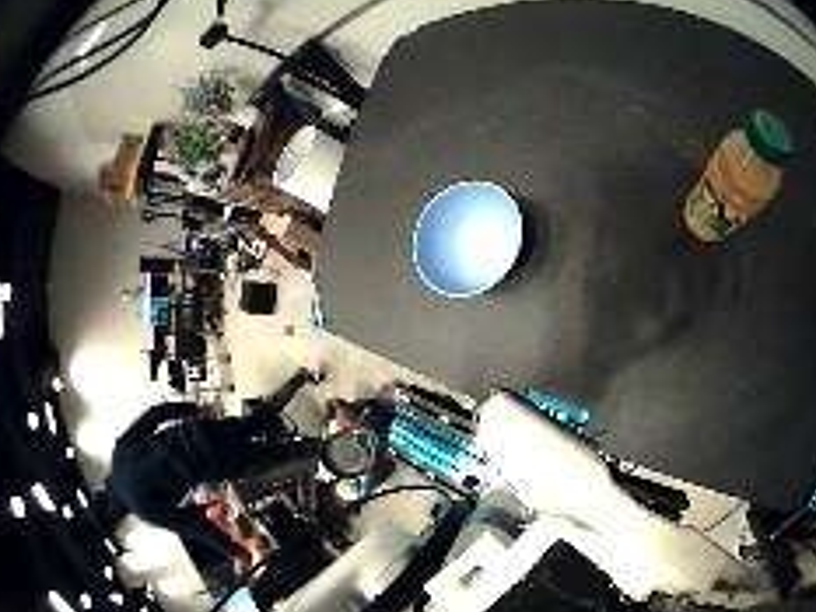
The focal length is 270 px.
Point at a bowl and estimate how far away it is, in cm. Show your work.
Pixel: (467, 239)
Endpoints: (411, 241), (523, 241)
Span in the image = 523 - 411 = 112 px
Actual span ≈ 16.6 cm
Distance = focal length * actual span / span in the image = 270 * 16.6 / 112 = 40.0 cm
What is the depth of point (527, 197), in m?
0.385
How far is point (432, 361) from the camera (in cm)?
46.2
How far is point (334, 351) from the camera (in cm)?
196.6
